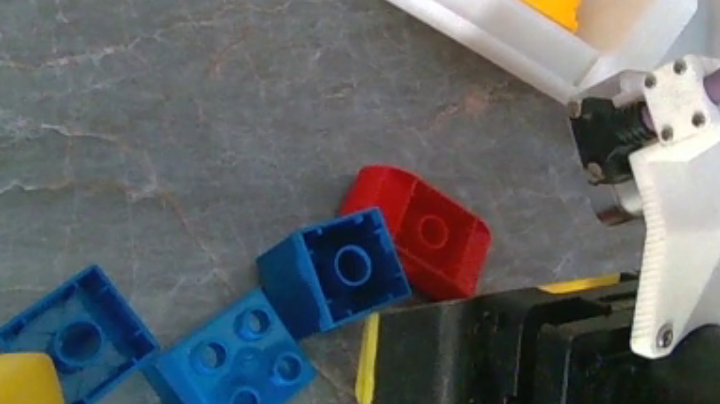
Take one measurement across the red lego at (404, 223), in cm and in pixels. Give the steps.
True size ≈ 6.1 cm
Endpoints: (352, 189), (480, 275)
Apparent size = √((480 − 352)² + (275 − 189)²) = 154 px
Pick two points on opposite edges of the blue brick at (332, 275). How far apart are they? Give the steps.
True size ≈ 3.3 cm
Endpoints: (312, 225), (350, 321)
Apparent size = √((350 − 312)² + (321 − 225)²) = 103 px
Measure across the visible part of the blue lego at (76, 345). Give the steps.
True size ≈ 3.1 cm
Endpoints: (41, 301), (110, 388)
Apparent size = √((110 − 41)² + (388 − 301)²) = 111 px
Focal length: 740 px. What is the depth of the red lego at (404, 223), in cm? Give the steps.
Depth = focal length × true size / apparent size = 740 × 6.1 / 154 = 29.3 cm
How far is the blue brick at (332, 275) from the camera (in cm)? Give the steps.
Depth = focal length × true size / apparent size = 740 × 3.3 / 103 = 23.7 cm
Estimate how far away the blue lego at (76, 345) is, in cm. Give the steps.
Depth = focal length × true size / apparent size = 740 × 3.1 / 111 = 20.7 cm
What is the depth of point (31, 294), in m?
0.223
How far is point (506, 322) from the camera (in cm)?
19.0
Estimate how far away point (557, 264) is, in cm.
33.7
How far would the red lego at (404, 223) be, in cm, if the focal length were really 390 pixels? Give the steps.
Depth = focal length × true size / apparent size = 390 × 6.1 / 154 = 15.4 cm
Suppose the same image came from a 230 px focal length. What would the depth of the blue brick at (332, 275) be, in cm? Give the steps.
Depth = focal length × true size / apparent size = 230 × 3.3 / 103 = 7.4 cm
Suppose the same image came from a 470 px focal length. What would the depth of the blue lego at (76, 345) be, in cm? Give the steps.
Depth = focal length × true size / apparent size = 470 × 3.1 / 111 = 13.1 cm
